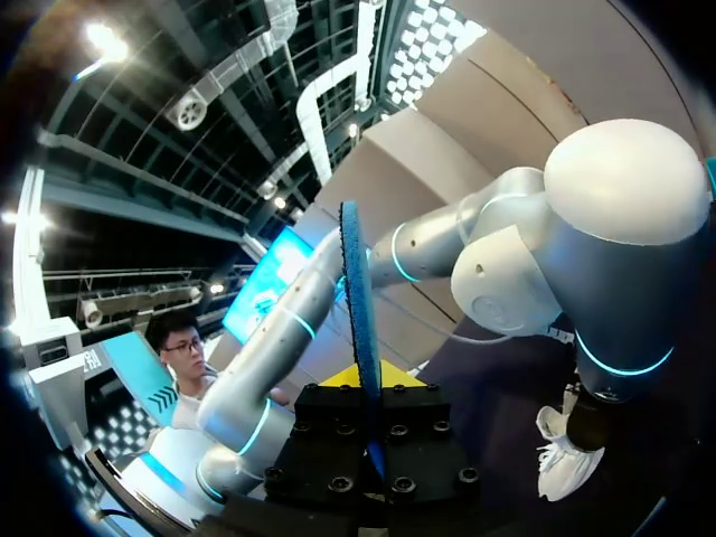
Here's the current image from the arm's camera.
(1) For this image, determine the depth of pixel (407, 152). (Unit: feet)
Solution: 5.4 feet
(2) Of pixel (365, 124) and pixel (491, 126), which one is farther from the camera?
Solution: pixel (365, 124)
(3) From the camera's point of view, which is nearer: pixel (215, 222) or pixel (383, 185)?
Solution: pixel (383, 185)
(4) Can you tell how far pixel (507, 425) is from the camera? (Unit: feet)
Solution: 1.3 feet
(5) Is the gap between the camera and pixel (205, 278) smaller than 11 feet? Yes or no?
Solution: no
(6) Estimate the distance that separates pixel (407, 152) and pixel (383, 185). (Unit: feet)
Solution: 1.1 feet
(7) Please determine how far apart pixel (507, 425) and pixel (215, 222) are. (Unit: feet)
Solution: 25.4 feet
